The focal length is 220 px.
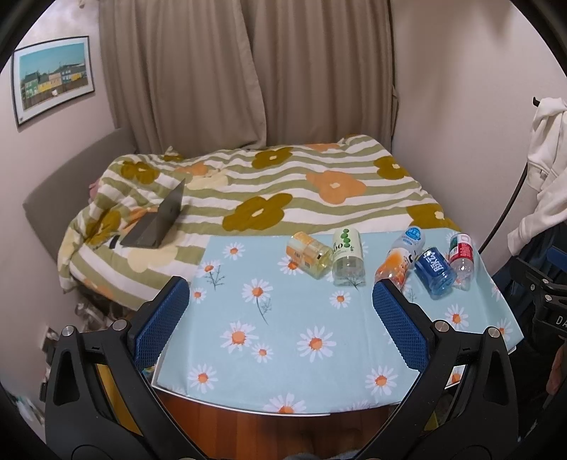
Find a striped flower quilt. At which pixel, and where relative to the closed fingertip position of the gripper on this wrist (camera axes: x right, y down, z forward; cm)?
[269, 184], offset (-6.0, -19.7, 95.3)

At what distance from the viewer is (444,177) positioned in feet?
2.970

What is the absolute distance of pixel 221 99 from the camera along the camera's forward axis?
1336 millimetres

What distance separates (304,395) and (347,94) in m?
1.718

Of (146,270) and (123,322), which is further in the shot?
(146,270)

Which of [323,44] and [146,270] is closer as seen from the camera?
[146,270]

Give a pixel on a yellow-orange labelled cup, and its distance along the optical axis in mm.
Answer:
(309, 255), 414 mm

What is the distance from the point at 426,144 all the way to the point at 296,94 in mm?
940

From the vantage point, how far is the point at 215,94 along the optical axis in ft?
4.329

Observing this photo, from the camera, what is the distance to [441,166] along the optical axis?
0.922m

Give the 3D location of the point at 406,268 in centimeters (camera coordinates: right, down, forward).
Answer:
(24.4, 10.1, 36.9)

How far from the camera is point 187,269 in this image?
719mm

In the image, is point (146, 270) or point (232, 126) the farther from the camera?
point (232, 126)

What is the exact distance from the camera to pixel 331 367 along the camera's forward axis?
280 mm

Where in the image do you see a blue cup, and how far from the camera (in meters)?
(435, 271), 0.338 meters

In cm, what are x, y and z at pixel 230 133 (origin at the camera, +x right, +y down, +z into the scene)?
(-37.6, -61.0, 148.0)

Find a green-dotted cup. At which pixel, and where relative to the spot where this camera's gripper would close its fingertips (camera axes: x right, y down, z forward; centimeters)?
(348,261), offset (12.4, 4.8, 25.9)

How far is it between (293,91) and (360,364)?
1.569 m

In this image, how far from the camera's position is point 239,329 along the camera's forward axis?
0.349 metres

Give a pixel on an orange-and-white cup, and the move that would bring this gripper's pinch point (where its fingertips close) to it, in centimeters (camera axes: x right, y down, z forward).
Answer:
[399,259], offset (22.8, 4.7, 24.2)

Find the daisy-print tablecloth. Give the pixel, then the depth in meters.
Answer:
[284, 336], 0.334 meters

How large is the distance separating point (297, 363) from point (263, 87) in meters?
1.522

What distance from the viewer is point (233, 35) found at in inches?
39.98
